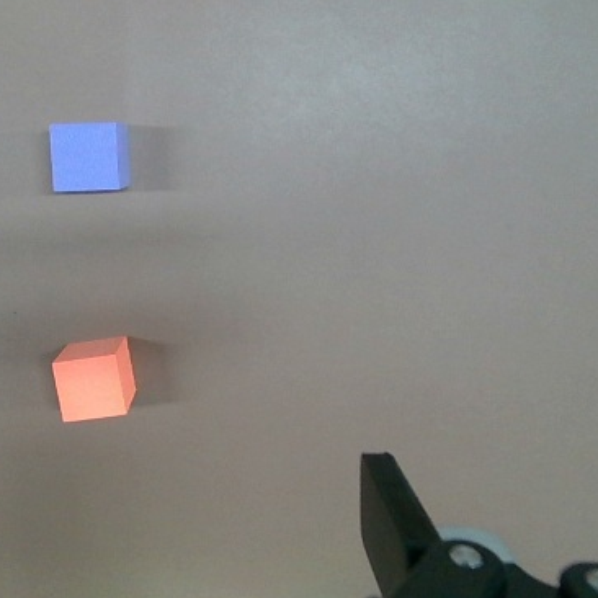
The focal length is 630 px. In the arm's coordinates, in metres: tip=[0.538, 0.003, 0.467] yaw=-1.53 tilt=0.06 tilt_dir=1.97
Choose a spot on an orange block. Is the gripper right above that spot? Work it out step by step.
Orange block: at (90, 371)
Where the gripper would land: (226, 232)
Gap right in the picture ≈ -0.126 m
Gap up in the picture ≈ -0.124 m
Picture right, in the arm's axes = (cos(yaw), sin(yaw)) = (cos(-1.53), sin(-1.53)) = (0.041, -0.999)
Picture up, in the arm's axes = (-sin(yaw), cos(yaw)) = (0.999, 0.041)
Move = gap right · picture right + gap up · picture up = -0.126 · (0.041, -0.999) + (-0.124) · (0.999, 0.041) = (-0.129, 0.121) m
Goal = tip + move = (0.538, 0.003) + (-0.129, 0.121) = (0.409, 0.124) m
Length of the move = √((-0.129)² + 0.121²) = 0.177 m
Lined up (within 0.02 m)? 0.177 ≥ 0.02, so no
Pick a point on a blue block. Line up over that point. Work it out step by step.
Blue block: at (90, 151)
Where the gripper would land: (226, 232)
Gap right in the picture ≈ -0.118 m
Gap up in the picture ≈ 0.081 m
Picture right, in the arm's axes = (cos(yaw), sin(yaw)) = (cos(-1.53), sin(-1.53)) = (0.041, -0.999)
Picture up, in the arm's axes = (-sin(yaw), cos(yaw)) = (0.999, 0.041)
Move = gap right · picture right + gap up · picture up = -0.118 · (0.041, -0.999) + 0.081 · (0.999, 0.041) = (0.076, 0.121) m
Goal = tip + move = (0.538, 0.003) + (0.076, 0.121) = (0.614, 0.124) m
Length of the move = √(0.076² + 0.121²) = 0.143 m
Already lined up (within 0.02 m)? 0.143 ≥ 0.02, so no
